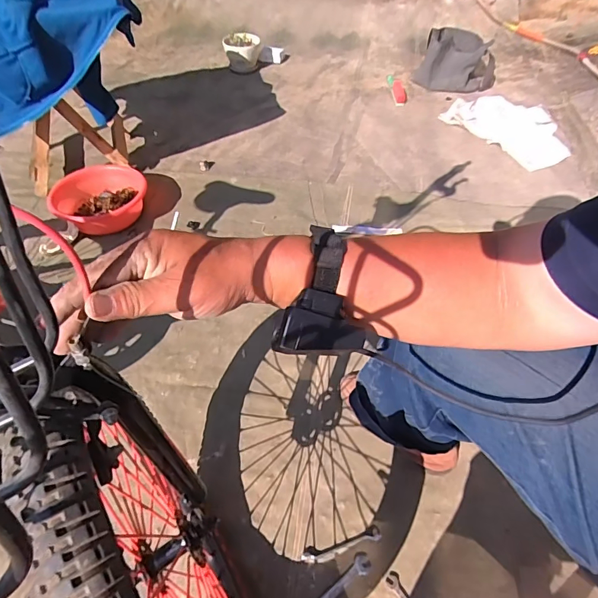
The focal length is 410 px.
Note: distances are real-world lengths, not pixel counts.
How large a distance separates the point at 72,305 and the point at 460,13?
2219 mm

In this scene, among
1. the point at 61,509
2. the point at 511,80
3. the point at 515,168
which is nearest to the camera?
the point at 61,509

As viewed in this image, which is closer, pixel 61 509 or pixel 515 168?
pixel 61 509

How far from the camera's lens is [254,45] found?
6.018 ft

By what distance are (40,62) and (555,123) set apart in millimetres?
1578

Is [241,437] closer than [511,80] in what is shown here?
Yes

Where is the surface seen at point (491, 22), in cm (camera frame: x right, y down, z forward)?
(85.6, -123.1, 182.5)

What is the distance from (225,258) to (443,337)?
188 mm

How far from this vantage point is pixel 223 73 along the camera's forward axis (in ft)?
5.888

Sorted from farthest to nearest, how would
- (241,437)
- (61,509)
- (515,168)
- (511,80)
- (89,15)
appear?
1. (511,80)
2. (515,168)
3. (89,15)
4. (241,437)
5. (61,509)

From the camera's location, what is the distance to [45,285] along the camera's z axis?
1.045 m

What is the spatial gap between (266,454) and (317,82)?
64.03 inches

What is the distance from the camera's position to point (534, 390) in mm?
361

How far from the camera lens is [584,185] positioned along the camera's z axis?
127.1 cm

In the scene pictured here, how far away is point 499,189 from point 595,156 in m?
0.357

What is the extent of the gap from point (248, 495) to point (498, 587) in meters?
0.428

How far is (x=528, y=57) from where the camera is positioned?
1699 mm

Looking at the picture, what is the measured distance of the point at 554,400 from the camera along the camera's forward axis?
35.5cm

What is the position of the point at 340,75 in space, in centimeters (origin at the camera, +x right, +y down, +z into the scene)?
(17.7, -95.9, 175.8)

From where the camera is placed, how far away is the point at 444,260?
0.319 m

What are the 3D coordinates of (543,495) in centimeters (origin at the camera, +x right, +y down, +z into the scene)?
(23.1, 18.5, 38.8)

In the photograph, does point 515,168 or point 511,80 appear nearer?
point 515,168

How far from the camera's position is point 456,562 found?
672 mm
